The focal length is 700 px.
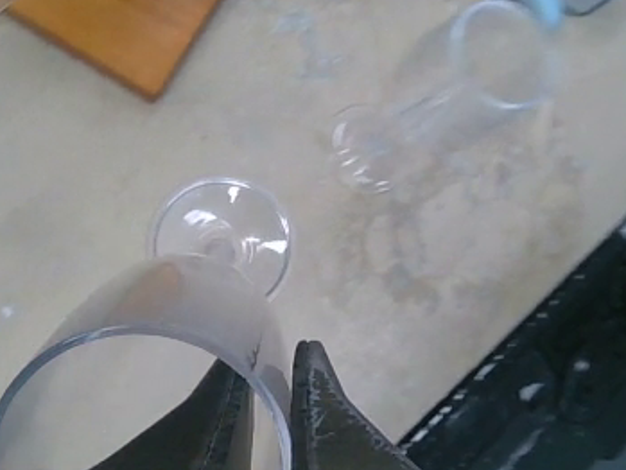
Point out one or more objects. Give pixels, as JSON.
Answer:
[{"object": "wine glass", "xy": [130, 339]}]

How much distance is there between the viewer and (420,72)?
1.774 feet

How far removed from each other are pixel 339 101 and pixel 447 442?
0.849 ft

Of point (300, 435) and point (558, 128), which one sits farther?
point (558, 128)

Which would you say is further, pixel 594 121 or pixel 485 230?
pixel 594 121

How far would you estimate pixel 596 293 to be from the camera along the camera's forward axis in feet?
1.804

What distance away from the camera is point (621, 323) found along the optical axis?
545mm

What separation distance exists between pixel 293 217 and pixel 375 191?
0.068 meters

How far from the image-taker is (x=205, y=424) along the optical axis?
0.095 meters

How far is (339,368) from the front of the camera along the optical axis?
483 mm

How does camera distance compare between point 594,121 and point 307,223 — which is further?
point 594,121

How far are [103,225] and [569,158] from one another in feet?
1.224

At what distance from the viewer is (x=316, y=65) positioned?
516 millimetres

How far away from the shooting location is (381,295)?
502mm

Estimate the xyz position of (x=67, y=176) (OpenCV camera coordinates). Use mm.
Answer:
(-158, -37, 448)

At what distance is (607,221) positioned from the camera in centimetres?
57.6

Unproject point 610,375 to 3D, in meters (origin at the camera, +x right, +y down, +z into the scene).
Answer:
(0.231, 0.109, 0.538)
